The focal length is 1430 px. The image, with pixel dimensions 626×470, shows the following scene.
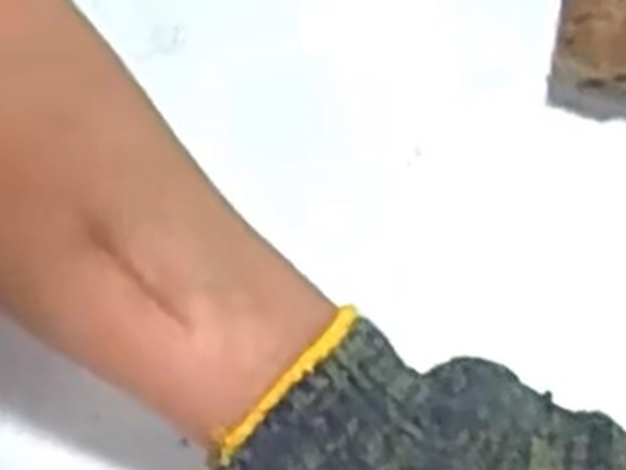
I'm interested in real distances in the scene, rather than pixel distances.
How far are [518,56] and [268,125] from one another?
0.246ft

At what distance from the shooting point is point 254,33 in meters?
0.43

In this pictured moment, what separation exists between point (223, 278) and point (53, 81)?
5.9 centimetres

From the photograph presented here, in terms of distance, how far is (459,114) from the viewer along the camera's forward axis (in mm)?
412

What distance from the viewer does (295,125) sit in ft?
1.38

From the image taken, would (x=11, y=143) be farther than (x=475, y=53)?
No

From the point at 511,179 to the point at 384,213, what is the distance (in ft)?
0.12

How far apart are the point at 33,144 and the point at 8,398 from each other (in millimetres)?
108

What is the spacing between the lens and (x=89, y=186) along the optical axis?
0.32 m

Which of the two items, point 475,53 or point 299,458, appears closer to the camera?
point 299,458

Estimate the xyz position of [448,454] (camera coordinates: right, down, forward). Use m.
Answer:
(0.031, 0.050, 0.326)

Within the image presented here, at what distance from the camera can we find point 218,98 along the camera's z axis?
424 mm

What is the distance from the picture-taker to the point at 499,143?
1.346 ft

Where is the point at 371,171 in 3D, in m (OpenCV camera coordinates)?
(0.017, -0.018, 0.412)

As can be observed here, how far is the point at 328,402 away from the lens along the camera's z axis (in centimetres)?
33.5

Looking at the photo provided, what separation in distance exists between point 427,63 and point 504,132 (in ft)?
0.10

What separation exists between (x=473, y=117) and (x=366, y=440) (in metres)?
0.12

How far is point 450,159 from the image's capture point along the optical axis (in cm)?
41.0

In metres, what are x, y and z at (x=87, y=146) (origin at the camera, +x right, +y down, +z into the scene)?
(-0.049, -0.019, 0.322)

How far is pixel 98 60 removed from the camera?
330 mm
